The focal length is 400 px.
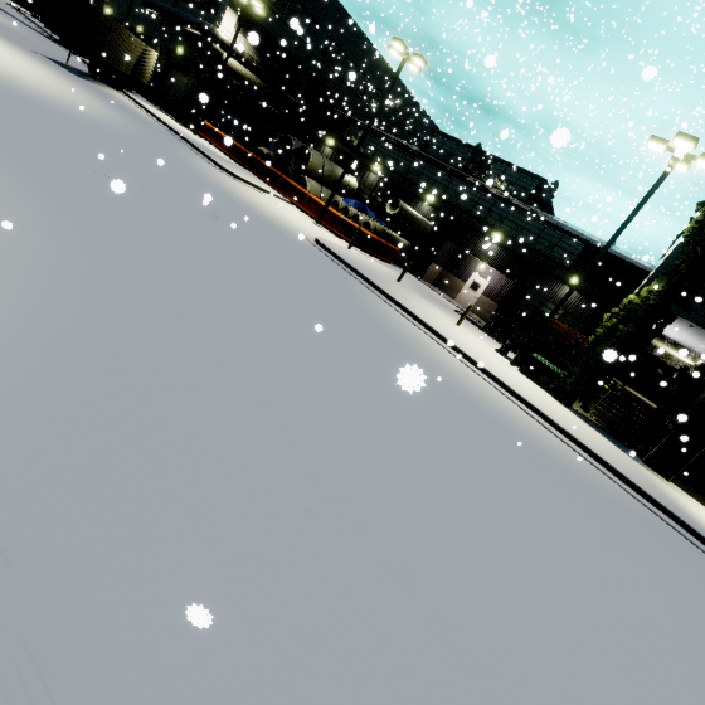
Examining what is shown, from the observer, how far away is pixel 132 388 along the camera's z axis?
4.08 meters

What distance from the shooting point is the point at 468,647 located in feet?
11.8

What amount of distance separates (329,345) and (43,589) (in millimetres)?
6308

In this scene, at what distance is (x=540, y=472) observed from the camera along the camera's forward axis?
342 inches

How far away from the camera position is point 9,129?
8.96 metres

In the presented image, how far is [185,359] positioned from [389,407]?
3.66 meters

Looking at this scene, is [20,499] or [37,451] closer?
[20,499]

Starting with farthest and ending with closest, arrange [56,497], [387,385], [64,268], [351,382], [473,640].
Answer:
1. [387,385]
2. [351,382]
3. [64,268]
4. [473,640]
5. [56,497]

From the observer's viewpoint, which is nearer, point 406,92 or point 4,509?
point 4,509

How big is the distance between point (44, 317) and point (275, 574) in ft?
11.7

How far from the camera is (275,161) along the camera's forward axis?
29853 mm

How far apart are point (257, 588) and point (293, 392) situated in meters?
3.06

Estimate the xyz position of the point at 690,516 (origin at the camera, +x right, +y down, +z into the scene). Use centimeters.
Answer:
(980, 476, 1166)

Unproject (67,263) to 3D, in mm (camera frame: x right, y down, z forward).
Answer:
(-3858, -1201, 5454)

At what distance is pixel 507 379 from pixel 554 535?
8.58 metres

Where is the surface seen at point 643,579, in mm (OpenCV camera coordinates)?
(5001, 3898, 6888)

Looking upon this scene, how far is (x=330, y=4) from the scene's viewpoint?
113ft

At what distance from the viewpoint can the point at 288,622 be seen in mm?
2900

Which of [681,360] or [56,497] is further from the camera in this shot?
[681,360]

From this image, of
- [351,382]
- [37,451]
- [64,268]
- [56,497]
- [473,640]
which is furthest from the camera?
[351,382]

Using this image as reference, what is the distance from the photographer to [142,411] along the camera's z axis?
3.88 m

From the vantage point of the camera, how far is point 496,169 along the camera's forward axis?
30.9 meters

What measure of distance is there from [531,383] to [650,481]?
206 inches
